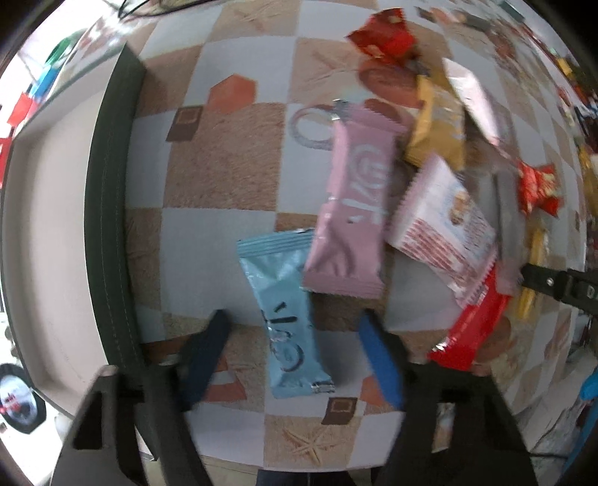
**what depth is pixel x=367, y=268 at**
~3.3 inches

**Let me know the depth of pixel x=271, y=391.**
~3.7 inches

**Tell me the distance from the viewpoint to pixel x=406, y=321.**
~3.8 inches

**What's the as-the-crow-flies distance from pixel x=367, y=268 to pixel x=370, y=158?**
~1.7 inches

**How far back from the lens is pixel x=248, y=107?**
~3.3 inches

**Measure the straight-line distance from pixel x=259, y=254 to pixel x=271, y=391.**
~2.6 inches

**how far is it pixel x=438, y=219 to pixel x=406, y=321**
~2.0 inches

